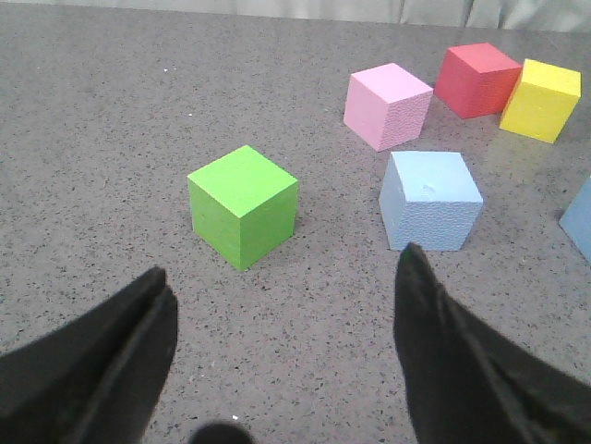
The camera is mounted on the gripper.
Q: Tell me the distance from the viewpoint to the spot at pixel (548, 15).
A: Roughly 74 cm from the viewpoint.
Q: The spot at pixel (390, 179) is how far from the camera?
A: 39 cm or so.
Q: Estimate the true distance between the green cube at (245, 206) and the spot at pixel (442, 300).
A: 24 cm or so.
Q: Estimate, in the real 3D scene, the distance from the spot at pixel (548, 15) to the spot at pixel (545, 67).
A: Looks like 30 cm.
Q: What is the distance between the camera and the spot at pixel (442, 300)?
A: Roughly 10 cm from the viewpoint.
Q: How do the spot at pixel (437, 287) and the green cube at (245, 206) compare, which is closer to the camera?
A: It looks like the spot at pixel (437, 287) is nearer.
